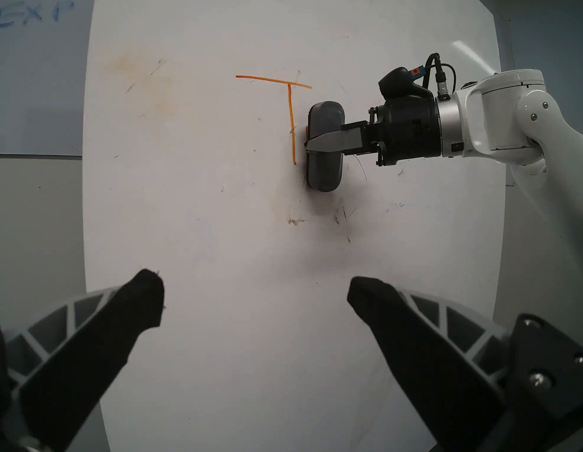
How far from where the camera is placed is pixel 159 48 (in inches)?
10.97

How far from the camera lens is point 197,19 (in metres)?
0.299

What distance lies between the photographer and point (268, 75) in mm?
368

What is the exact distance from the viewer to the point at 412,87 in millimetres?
337

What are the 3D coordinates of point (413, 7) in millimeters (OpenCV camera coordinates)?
(274, -467, 554)

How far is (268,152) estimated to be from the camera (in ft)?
1.251

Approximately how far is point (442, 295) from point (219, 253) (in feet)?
2.021

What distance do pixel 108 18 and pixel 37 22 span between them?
0.320 meters

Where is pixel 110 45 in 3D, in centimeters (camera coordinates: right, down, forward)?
(-18.5, -18.7, 24.7)

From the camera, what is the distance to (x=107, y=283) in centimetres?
27.7

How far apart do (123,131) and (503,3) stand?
288.0 cm

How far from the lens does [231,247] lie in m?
0.365

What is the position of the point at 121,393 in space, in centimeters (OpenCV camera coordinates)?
(-19.3, 19.8, 29.6)

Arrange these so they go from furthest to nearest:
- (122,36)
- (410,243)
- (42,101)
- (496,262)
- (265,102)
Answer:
(496,262)
(410,243)
(42,101)
(265,102)
(122,36)

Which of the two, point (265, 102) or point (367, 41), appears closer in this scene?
point (265, 102)

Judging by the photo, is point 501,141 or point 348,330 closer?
point 501,141

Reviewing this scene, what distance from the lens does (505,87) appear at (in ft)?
0.921

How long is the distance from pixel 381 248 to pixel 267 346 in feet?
0.913

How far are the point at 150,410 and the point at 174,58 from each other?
1.387 ft

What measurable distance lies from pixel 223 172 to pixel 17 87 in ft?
1.387

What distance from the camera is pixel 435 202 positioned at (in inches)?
25.82

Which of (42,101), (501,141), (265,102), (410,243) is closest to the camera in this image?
(501,141)

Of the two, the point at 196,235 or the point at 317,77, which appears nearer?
the point at 196,235
